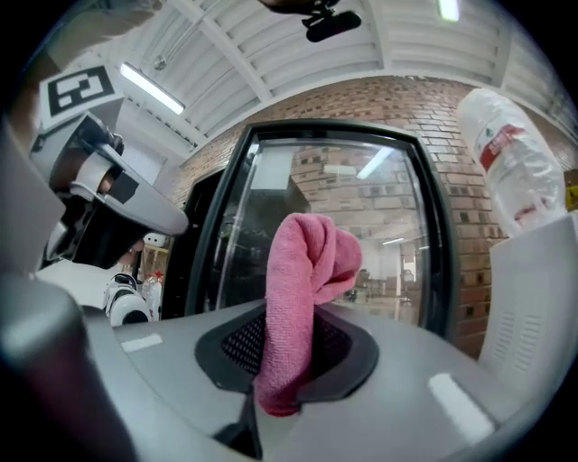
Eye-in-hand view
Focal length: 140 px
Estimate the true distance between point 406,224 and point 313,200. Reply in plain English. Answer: As the crow flies, point 406,224 to point 313,200 is 5.9 in.
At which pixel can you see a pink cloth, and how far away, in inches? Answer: 302,270, 3.6 in
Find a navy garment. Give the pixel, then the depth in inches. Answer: There isn't a navy garment in this view.
